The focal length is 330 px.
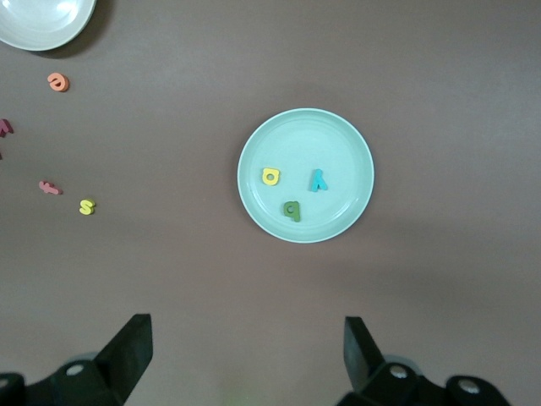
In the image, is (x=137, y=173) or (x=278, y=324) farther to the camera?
(x=278, y=324)

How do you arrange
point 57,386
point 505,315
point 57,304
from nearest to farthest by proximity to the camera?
point 57,386 < point 505,315 < point 57,304

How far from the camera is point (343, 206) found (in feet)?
1.636

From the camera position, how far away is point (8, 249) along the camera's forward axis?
1.850ft

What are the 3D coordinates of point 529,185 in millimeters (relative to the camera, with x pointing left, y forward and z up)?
(-383, 483, 28)

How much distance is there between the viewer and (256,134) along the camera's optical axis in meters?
0.467

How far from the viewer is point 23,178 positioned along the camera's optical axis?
0.532 meters

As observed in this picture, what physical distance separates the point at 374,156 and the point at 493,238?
229 millimetres

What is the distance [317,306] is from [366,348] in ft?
1.472

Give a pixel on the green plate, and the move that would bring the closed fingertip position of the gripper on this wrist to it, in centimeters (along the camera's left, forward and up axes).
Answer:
[338, 144], offset (-10.7, 31.6, 14.8)

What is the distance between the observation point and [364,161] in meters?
0.472

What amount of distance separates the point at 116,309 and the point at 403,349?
1.661ft

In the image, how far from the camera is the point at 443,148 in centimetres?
47.9

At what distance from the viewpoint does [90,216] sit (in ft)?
1.773

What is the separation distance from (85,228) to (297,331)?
400mm

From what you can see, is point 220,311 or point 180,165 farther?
point 220,311

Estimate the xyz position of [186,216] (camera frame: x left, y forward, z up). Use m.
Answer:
(0.140, 0.529, -0.020)

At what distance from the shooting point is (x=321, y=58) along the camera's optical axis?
1.520 ft
